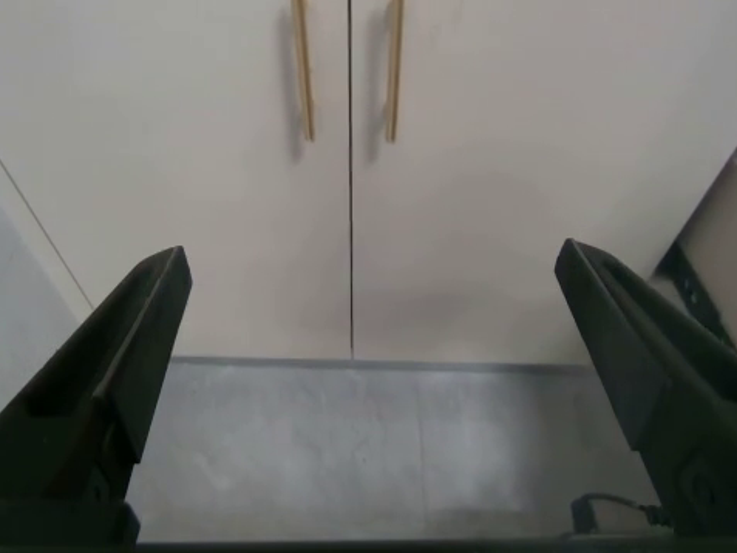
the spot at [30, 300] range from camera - 638 millimetres
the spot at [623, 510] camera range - 635 millimetres
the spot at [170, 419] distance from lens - 846 millimetres
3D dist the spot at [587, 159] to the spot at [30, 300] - 710 millimetres
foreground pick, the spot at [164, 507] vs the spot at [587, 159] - the spot at [587, 159]
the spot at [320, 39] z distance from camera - 450 millimetres
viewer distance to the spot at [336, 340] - 803 millimetres
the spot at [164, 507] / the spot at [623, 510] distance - 649 millimetres
